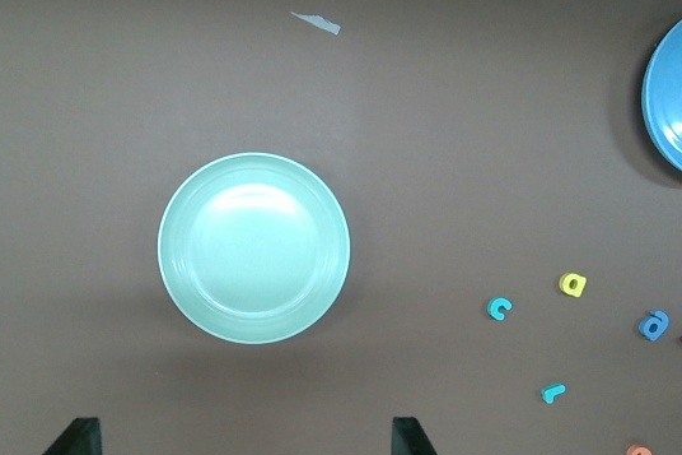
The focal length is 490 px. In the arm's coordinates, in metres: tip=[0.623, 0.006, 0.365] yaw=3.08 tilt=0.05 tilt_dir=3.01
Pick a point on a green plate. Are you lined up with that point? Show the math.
Green plate: at (253, 249)
Where the gripper would land: (252, 268)
Gap right in the picture ≈ 0.002 m
Gap up in the picture ≈ 0.021 m
Picture right, in the arm's axes = (cos(yaw), sin(yaw)) = (cos(3.08), sin(3.08)) = (-0.998, 0.062)
Picture up, in the arm's axes = (-sin(yaw), cos(yaw)) = (-0.062, -0.998)
Move = gap right * picture right + gap up * picture up = 0.002 * (-0.998, 0.062) + 0.021 * (-0.062, -0.998) = (-0.003, -0.021) m
New position = tip + move = (0.623, 0.006) + (-0.003, -0.021) = (0.620, -0.015) m
Distance to move = sqrt((-0.003)^2 + (-0.021)^2) = 0.021 m
Lined up (within 0.02 m)? 0.021 >= 0.02, so no
